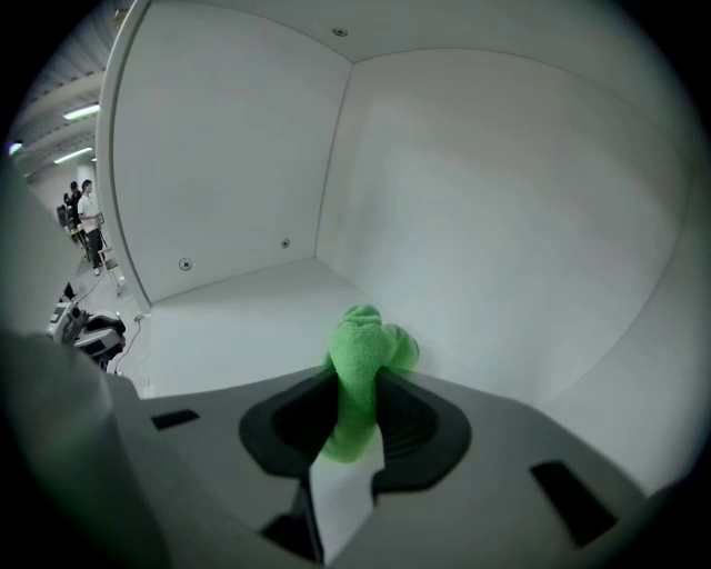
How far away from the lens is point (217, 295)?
161 millimetres

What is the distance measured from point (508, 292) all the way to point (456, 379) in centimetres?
10.1

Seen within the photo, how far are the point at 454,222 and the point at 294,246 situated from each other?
0.707ft

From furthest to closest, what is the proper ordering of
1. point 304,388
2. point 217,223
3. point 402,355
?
point 217,223
point 402,355
point 304,388

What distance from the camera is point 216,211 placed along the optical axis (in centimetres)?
13.8

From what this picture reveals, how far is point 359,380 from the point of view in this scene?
9.4 cm

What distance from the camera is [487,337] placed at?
0.143m

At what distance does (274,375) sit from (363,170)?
0.229 meters

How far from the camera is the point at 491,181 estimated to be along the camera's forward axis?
10.5cm

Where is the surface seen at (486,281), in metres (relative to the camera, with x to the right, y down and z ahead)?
(0.117, -0.002, 0.133)

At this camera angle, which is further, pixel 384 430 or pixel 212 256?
pixel 212 256

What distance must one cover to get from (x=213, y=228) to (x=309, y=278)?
0.443ft

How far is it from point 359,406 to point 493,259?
0.156 metres

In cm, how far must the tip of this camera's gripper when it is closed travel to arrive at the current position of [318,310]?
9.3

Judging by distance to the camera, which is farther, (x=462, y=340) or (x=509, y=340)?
(x=462, y=340)

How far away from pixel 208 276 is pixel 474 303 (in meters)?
0.296

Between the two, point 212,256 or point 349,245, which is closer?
point 212,256

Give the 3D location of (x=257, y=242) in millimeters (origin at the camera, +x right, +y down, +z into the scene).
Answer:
(-132, -54, 196)

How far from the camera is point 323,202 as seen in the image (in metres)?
0.237

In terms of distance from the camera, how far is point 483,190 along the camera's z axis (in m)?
0.112

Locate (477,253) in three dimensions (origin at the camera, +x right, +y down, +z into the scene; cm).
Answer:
(10.7, -2.7, 13.2)

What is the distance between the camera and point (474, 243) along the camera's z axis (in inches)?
5.16

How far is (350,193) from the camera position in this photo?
0.202 m

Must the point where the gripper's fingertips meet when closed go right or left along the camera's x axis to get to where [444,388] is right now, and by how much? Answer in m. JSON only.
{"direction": "right", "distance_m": 0.048}

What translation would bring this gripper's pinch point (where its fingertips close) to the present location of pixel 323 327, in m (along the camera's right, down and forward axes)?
(-0.029, -0.008, 0.064)

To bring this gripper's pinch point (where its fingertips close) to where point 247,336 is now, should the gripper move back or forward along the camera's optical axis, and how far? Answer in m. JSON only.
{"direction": "forward", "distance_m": 0.030}

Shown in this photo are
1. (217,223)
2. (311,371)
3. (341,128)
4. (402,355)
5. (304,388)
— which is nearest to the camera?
(304,388)
